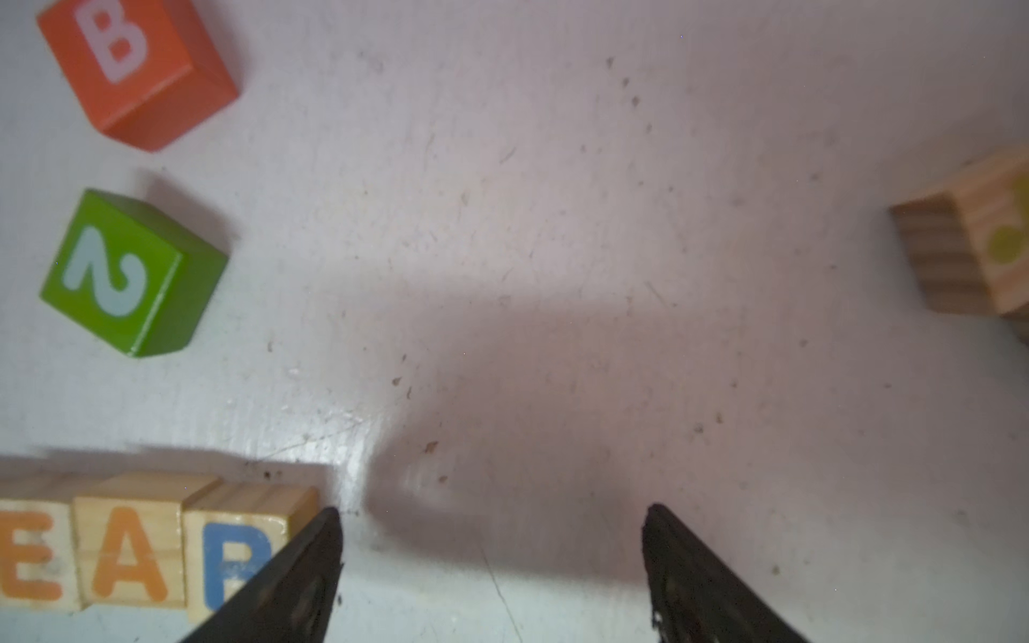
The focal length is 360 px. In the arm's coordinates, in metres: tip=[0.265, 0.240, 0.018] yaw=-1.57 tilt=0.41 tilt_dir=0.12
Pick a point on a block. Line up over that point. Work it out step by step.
Block: at (134, 275)
Spot straight below the gripper: (504, 502)
Gap right in the picture ≈ -0.093 m
Gap up in the picture ≈ 0.060 m
Picture right, in the arm's axes = (cos(yaw), sin(yaw)) = (cos(-1.57), sin(-1.57)) = (0.001, -1.000)
Picture up, in the arm's axes = (-sin(yaw), cos(yaw)) = (1.000, 0.001)
Move = gap right × picture right + gap up × picture up = -0.093 × (0.001, -1.000) + 0.060 × (1.000, 0.001) = (0.060, 0.093) m
Target = tip + move = (0.265, 0.240) + (0.060, 0.093) = (0.325, 0.333) m
Distance to move = √(0.060² + 0.093²) = 0.111 m
Already lined up (within 0.02 m)? 0.111 ≥ 0.02, so no
